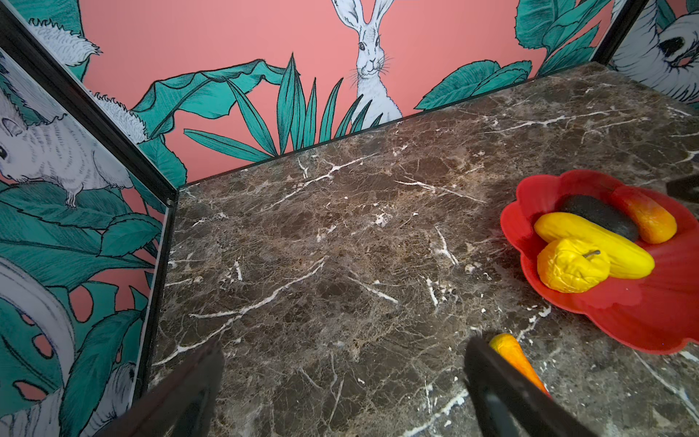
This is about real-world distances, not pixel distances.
Calculate the distance from the point at (446, 344) to the point at (260, 251). Tell me briefly.
It comes to 330 millimeters.
What is the direct line distance between the point at (226, 404) and the point at (134, 176)? Tell me briefly.
I get 473 millimeters.
How far is the point at (186, 103) located from the point at (256, 424)? Tell me briefly.
Approximately 524 millimeters.
Camera distance of the point at (446, 344)? Tell me briefly.
It's about 330 millimeters away.
Give the depth of the point at (226, 404) relative to the camera. Tell me briefly.
Somewhere near 321 millimeters.
For this image, determine the depth of the point at (260, 251). Tell me briefly.
About 450 millimeters.
Can you tell me which is farther away, the point at (134, 176) or the point at (256, 424)? Tell me briefly.
I'd go with the point at (134, 176).
